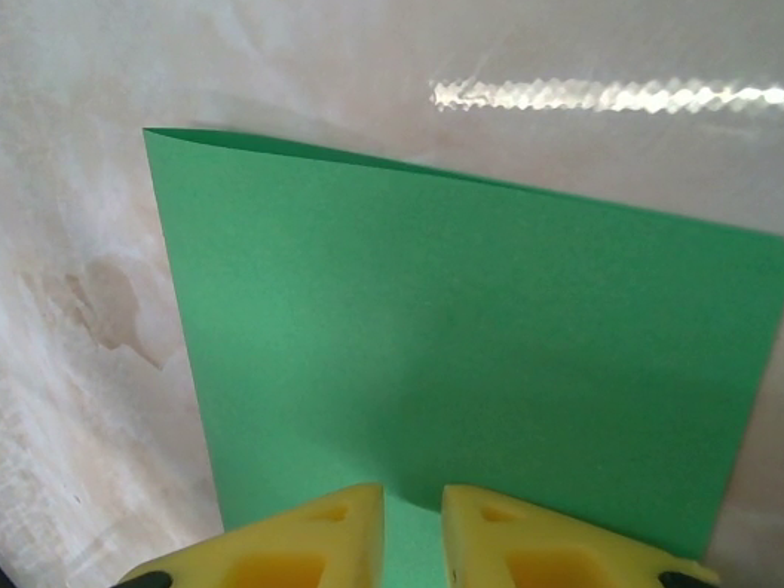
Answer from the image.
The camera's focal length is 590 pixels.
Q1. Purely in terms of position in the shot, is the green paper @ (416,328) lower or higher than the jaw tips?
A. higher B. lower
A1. A. higher

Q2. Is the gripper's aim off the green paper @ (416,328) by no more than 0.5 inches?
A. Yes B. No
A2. B. No

